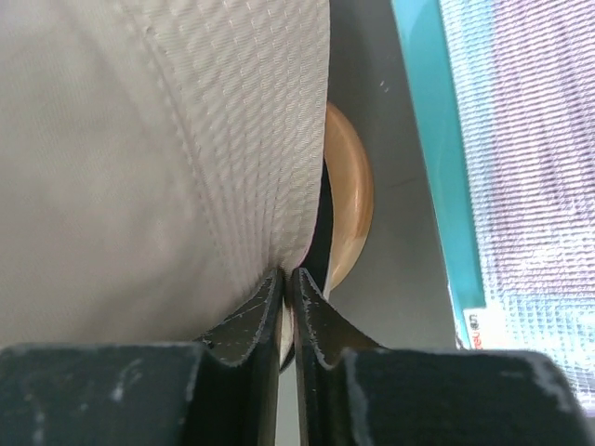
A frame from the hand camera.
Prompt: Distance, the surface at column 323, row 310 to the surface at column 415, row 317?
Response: 0.132 m

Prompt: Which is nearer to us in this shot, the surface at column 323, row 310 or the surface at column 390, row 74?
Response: the surface at column 323, row 310

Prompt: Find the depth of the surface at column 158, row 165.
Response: 0.145 m

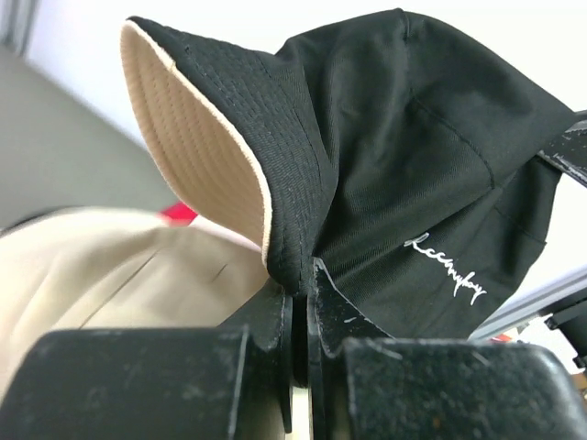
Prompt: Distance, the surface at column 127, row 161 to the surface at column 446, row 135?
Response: 0.534 m

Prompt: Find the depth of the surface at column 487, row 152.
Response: 0.164 m

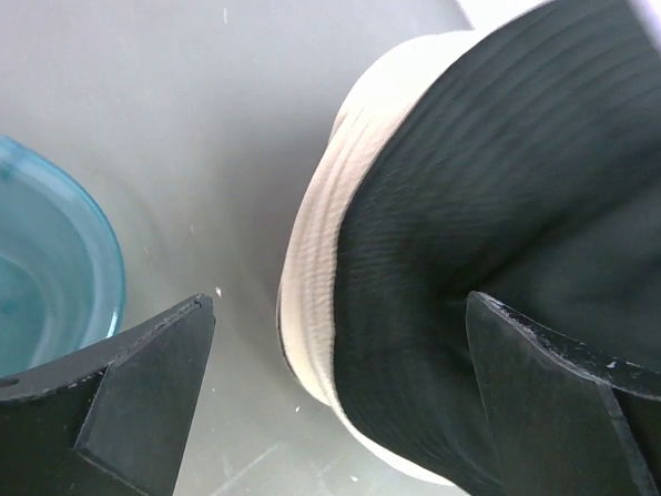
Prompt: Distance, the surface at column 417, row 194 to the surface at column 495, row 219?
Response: 0.031 m

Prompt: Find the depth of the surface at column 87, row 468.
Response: 0.077 m

